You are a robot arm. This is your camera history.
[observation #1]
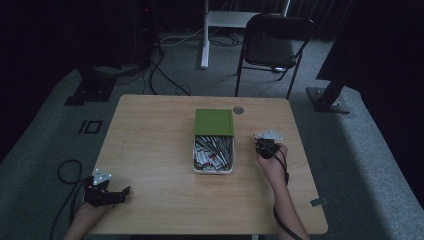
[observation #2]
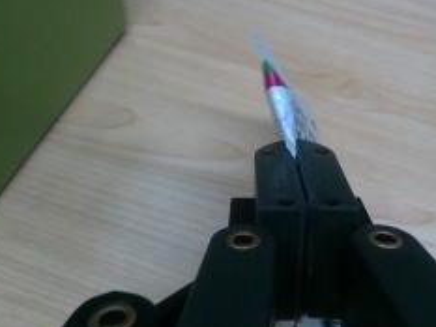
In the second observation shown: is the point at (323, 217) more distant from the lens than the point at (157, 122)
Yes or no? No
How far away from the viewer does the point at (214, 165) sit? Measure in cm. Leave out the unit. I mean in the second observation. 17.1
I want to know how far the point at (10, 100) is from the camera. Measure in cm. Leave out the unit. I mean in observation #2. 14.4
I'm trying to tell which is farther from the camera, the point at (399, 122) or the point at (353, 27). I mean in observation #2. point at (353, 27)
